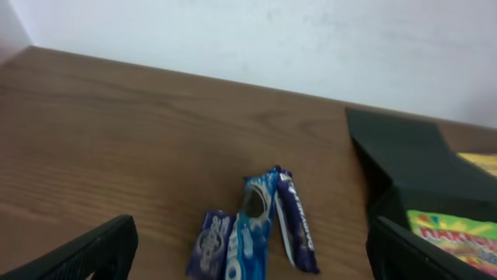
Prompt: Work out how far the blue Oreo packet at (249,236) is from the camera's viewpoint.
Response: 11.4 inches.

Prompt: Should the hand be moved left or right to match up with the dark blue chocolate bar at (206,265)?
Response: Left.

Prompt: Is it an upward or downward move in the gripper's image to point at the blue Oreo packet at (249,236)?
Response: Down.

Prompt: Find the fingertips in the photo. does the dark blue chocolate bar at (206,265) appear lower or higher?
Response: Lower.

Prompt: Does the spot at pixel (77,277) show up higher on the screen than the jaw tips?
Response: No.

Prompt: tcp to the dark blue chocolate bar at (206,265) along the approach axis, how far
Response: 4.6 inches.

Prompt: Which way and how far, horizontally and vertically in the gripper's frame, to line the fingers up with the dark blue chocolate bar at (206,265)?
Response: 1.9 inches to the left / 6.9 inches down.

